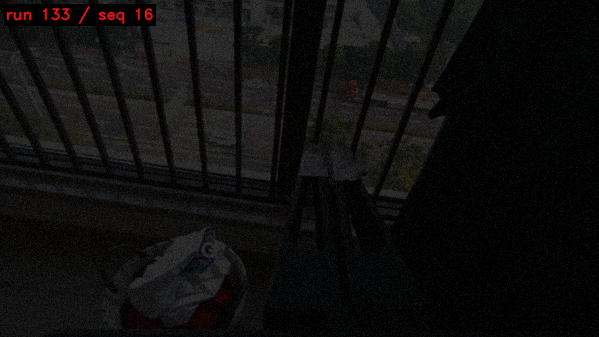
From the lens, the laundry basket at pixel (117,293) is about 86.2 centimeters away.
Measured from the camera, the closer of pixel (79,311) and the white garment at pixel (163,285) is the white garment at pixel (163,285).
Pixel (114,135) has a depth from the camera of 113.6 centimeters.
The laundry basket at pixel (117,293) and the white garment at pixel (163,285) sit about 22.0 centimeters from each other.
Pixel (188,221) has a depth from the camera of 118.4 centimeters.
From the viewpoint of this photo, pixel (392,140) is 104.6 centimeters away.
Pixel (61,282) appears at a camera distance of 112.2 centimeters.
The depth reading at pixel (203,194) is 121.4 centimeters.
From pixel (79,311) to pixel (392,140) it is 124.4 centimeters.
